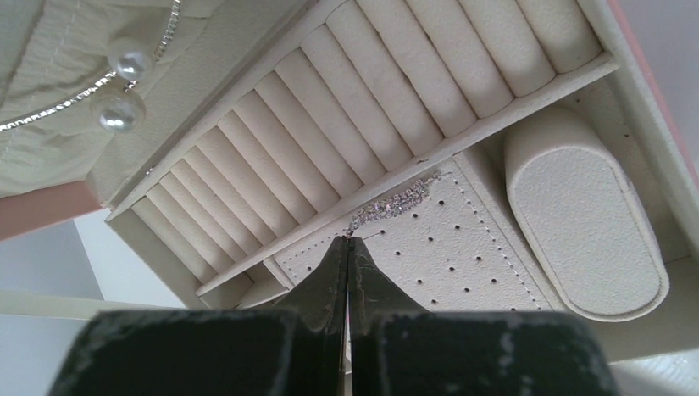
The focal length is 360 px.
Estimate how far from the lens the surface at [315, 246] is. Estimated at 6.6 inches.
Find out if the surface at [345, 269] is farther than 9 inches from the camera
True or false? False.
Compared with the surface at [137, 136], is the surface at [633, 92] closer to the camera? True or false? True.
